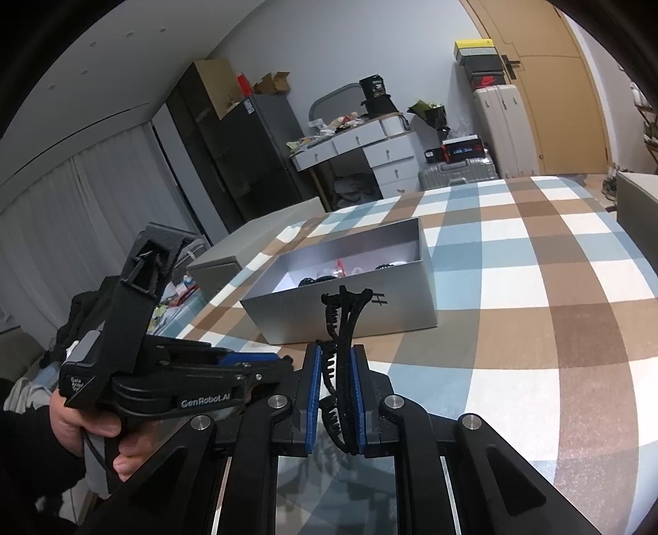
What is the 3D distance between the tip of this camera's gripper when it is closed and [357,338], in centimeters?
10.4

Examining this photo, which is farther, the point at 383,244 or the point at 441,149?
the point at 441,149

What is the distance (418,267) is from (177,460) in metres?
0.174

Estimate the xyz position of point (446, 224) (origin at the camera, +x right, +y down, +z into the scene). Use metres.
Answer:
(0.168, -0.094, 0.354)

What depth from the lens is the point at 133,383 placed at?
0.303 ft

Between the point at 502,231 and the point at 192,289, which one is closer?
the point at 502,231

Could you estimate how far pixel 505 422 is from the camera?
0.108 metres

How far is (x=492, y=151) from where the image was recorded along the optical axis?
122.7 cm

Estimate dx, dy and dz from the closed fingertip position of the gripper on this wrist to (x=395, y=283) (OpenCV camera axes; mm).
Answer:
(43, -39, 57)

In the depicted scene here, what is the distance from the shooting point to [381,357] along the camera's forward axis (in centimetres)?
20.0

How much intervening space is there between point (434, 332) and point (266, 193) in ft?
7.733

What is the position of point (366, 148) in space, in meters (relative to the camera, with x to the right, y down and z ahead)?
(0.211, -0.966, 1.585)

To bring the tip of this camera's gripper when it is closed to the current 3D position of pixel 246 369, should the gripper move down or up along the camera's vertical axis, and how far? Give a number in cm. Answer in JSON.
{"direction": "down", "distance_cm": 2.3}

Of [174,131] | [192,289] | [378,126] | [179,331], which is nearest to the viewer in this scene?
[179,331]

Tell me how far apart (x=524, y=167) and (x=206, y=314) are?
1.742 metres

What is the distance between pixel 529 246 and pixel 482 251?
0.060 metres

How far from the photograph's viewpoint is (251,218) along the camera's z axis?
2576 millimetres

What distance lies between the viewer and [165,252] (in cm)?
10.9

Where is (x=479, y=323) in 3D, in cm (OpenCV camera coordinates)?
(11.6, 3.0, 18.1)

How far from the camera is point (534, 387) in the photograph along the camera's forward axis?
0.114 metres

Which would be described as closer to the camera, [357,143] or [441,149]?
[441,149]

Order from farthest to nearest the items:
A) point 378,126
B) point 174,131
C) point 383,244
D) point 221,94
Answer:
point 174,131 → point 221,94 → point 378,126 → point 383,244

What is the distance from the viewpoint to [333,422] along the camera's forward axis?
0.339 feet

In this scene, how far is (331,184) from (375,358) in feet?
7.276

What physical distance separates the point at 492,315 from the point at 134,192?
12.637 ft

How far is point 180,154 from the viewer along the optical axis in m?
2.402

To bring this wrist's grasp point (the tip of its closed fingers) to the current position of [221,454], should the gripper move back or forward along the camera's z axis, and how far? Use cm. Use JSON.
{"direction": "back", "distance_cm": 7.1}
